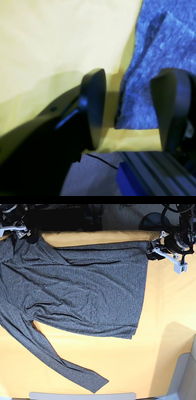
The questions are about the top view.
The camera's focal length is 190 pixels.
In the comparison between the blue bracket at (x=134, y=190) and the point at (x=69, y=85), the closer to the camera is the point at (x=69, y=85).
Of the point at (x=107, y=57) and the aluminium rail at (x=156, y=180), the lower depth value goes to the point at (x=107, y=57).
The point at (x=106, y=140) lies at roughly 16.6 cm from the camera.
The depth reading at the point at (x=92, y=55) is 14.2 cm.
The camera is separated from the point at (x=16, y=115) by 14.4 cm.
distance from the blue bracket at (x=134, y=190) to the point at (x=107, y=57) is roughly 35.2 cm
